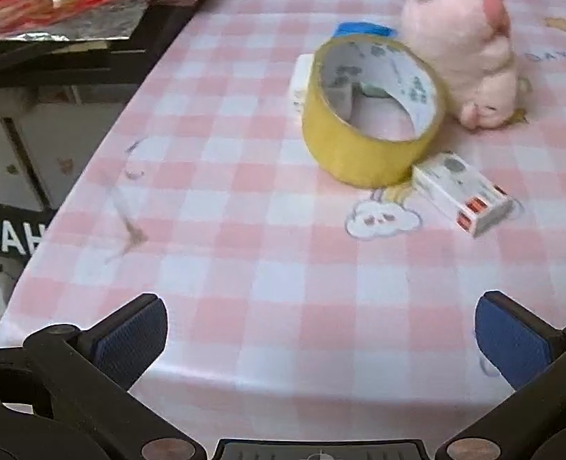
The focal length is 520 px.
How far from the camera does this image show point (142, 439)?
0.067 metres

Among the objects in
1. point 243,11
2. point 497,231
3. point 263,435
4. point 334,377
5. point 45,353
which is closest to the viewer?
point 45,353

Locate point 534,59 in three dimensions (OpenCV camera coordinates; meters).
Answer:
(0.227, -0.151, 0.415)

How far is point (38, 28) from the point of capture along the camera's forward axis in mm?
403

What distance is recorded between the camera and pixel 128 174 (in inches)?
13.49

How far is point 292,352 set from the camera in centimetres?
24.6

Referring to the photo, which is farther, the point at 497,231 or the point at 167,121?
the point at 167,121

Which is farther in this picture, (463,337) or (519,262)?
(519,262)

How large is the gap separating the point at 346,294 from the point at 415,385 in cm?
6.1

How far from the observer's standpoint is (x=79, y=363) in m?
0.086

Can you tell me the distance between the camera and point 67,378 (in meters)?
0.081

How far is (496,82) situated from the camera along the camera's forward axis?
1.017 feet

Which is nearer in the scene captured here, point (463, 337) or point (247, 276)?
point (463, 337)

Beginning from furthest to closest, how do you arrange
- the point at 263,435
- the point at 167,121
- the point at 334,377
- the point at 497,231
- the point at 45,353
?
the point at 167,121, the point at 497,231, the point at 263,435, the point at 334,377, the point at 45,353

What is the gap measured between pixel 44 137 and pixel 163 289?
0.965 m

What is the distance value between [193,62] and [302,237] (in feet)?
0.750

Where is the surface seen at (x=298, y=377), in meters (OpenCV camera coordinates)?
(0.006, 0.069, 0.236)

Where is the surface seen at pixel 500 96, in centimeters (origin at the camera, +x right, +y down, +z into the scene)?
(14.3, -8.6, 31.5)

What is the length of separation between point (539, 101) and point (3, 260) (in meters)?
1.046

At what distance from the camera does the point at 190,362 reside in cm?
24.6

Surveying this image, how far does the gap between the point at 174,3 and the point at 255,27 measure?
0.085 m

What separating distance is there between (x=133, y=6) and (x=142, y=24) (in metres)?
0.063

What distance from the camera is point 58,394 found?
7.9cm
